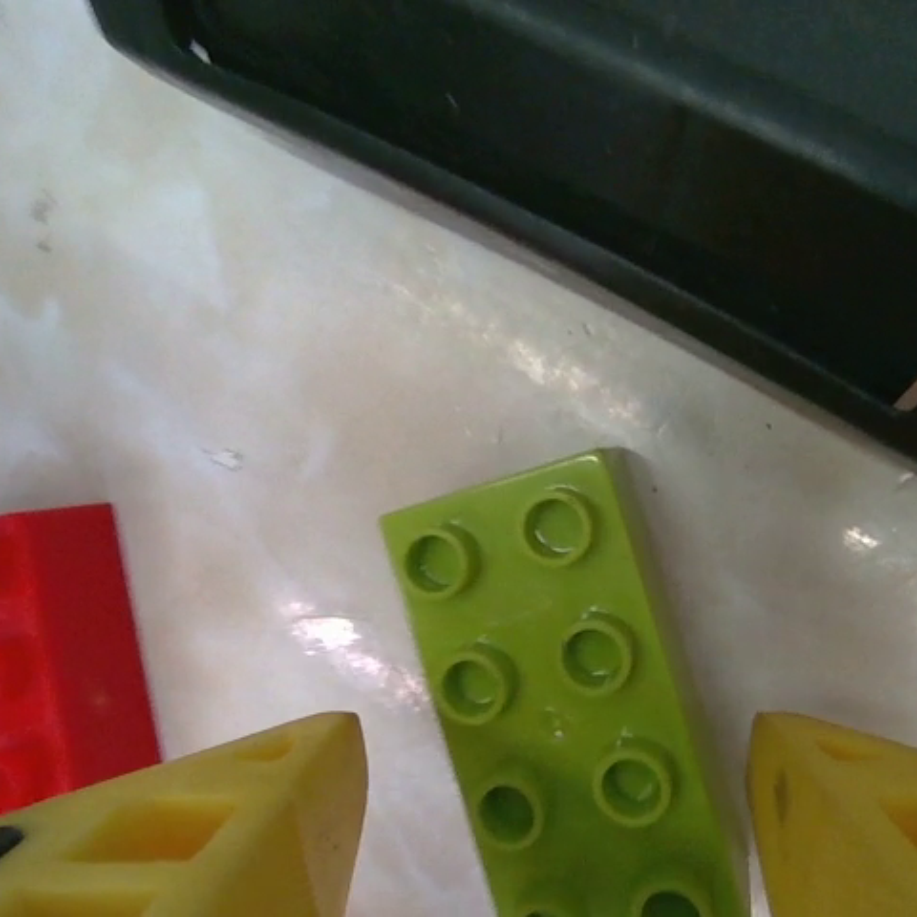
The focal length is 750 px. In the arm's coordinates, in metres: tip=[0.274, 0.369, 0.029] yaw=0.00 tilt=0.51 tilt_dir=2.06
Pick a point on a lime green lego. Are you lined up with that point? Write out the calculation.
Lime green lego: at (553, 686)
Spot straight below the gripper: (559, 746)
Gap right in the picture: about -0.001 m
Gap up in the picture: about 0.007 m
Picture right, in the arm's axes = (cos(yaw), sin(yaw)) = (cos(0.00), sin(0.00)) = (1.000, 0.000)
Picture up, in the arm's axes = (-sin(yaw), cos(yaw)) = (0.000, 1.000)
Move = gap right * picture right + gap up * picture up = -0.001 * (1.000, 0.000) + 0.007 * (0.000, 1.000) = (-0.001, 0.007) m
Goal = tip + move = (0.274, 0.369) + (-0.001, 0.007) = (0.273, 0.376) m
Distance to move = sqrt((-0.001)^2 + 0.007^2) = 0.007 m
Lined up (within 0.02 m)? 0.007 < 0.02, so yes
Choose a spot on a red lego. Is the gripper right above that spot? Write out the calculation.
Red lego: at (27, 650)
Spot straight below the gripper: (559, 746)
Gap right in the picture: about -0.083 m
Gap up in the picture: about 0.007 m
Picture right, in the arm's axes = (cos(yaw), sin(yaw)) = (cos(0.00), sin(0.00)) = (1.000, 0.000)
Picture up, in the arm's axes = (-sin(yaw), cos(yaw)) = (0.000, 1.000)
Move = gap right * picture right + gap up * picture up = -0.083 * (1.000, 0.000) + 0.007 * (0.000, 1.000) = (-0.083, 0.007) m
Goal = tip + move = (0.274, 0.369) + (-0.083, 0.007) = (0.191, 0.376) m
Distance to move = sqrt((-0.083)^2 + 0.007^2) = 0.083 m
Lined up (within 0.02 m)? 0.083 >= 0.02, so no
